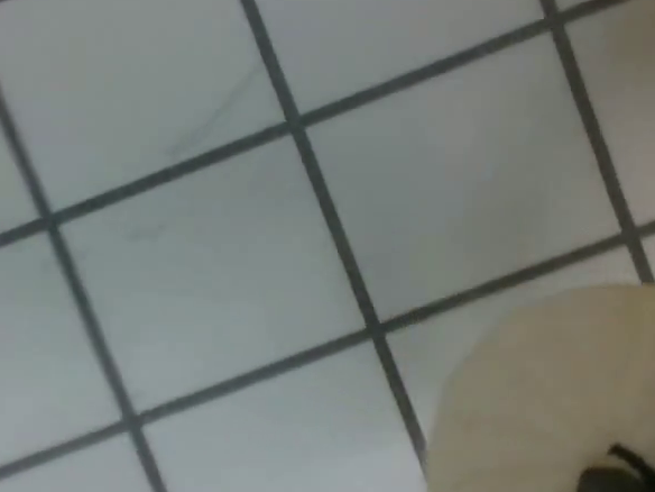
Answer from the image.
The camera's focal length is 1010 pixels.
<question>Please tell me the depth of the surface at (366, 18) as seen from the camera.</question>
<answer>18.0 cm.</answer>
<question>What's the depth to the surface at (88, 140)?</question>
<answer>18.0 cm.</answer>
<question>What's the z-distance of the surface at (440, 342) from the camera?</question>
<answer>18.4 cm.</answer>
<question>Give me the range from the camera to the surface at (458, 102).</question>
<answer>18.2 cm.</answer>
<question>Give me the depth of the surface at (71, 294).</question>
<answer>18.1 cm.</answer>
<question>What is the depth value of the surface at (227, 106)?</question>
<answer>18.0 cm.</answer>
